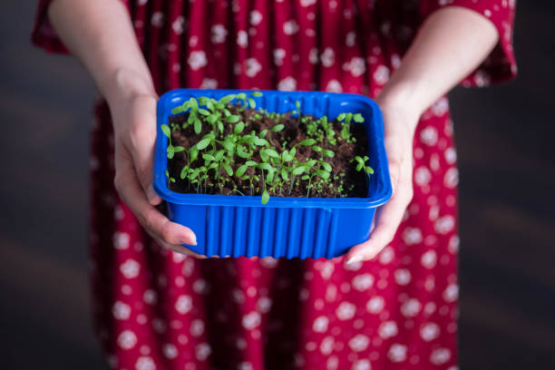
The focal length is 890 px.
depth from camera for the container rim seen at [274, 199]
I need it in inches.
26.4 inches
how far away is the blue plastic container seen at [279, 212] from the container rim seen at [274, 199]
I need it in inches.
0.7 inches
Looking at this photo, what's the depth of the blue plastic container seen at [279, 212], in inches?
26.9 inches
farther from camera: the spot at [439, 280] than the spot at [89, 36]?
yes
